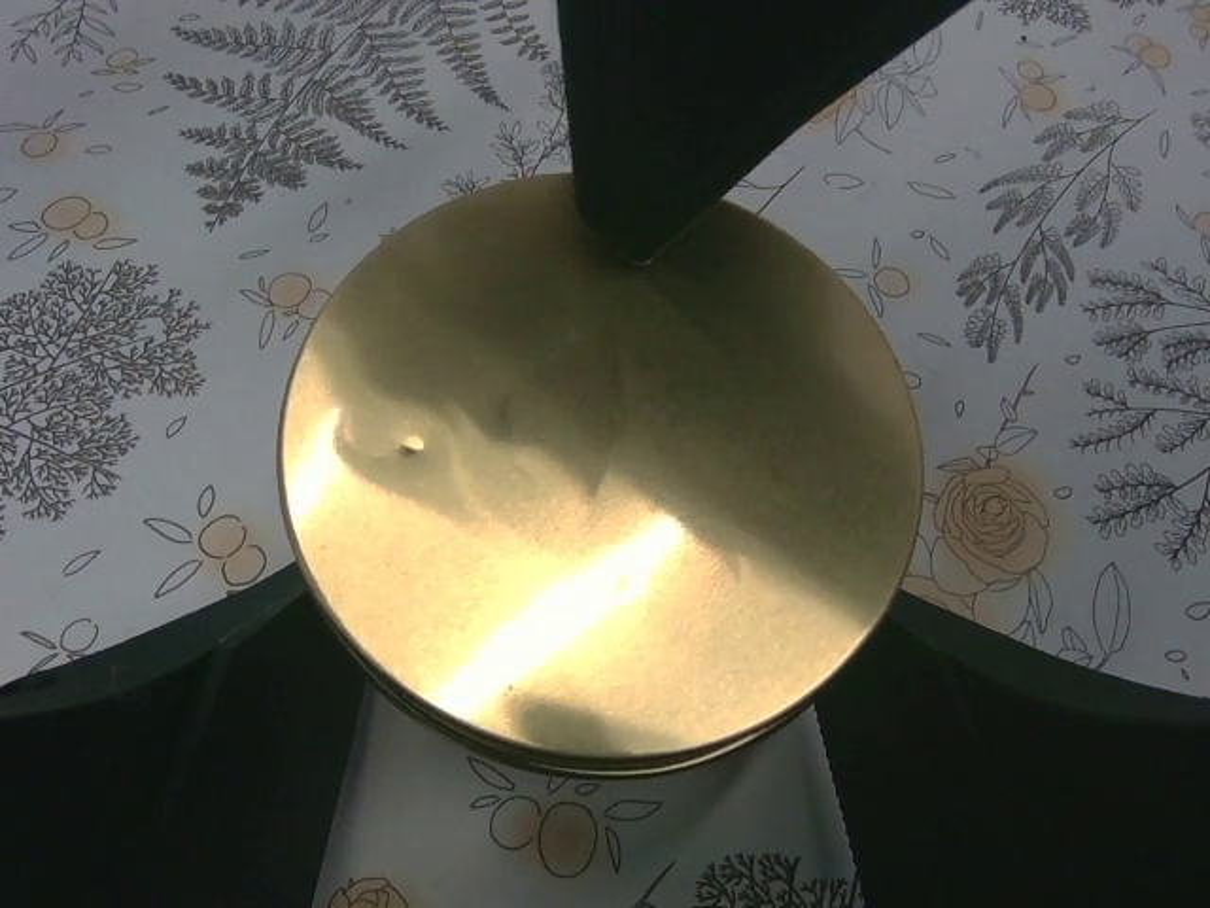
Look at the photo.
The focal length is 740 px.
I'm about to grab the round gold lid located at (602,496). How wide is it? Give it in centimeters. 8 cm or so.
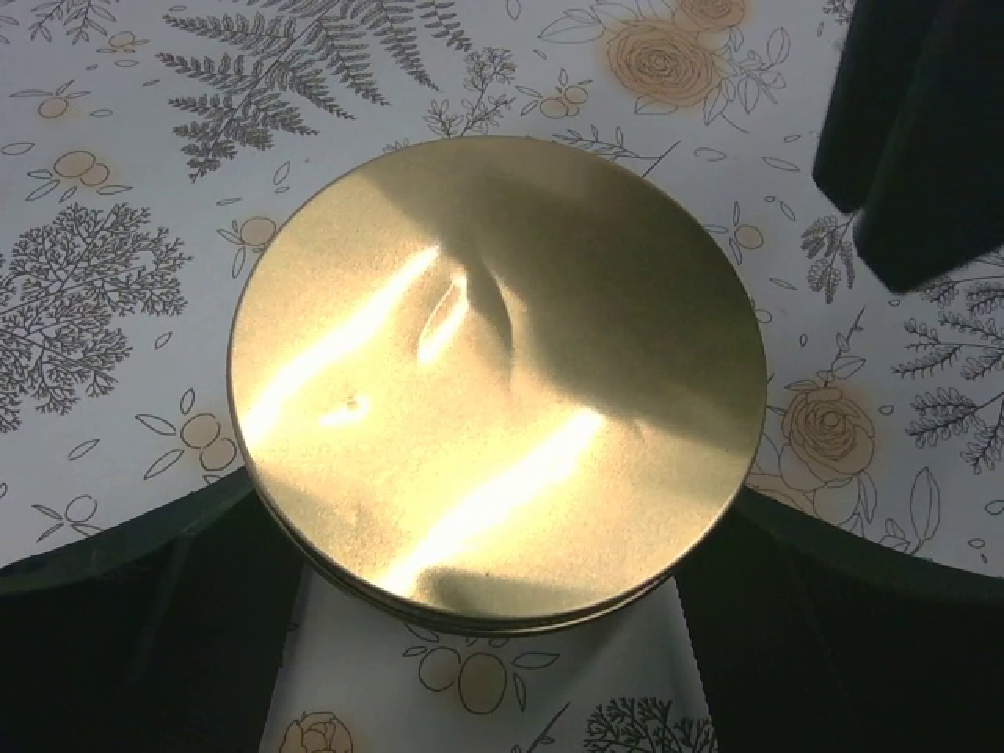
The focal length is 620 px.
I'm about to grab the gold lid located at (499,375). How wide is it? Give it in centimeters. 8 cm or so.
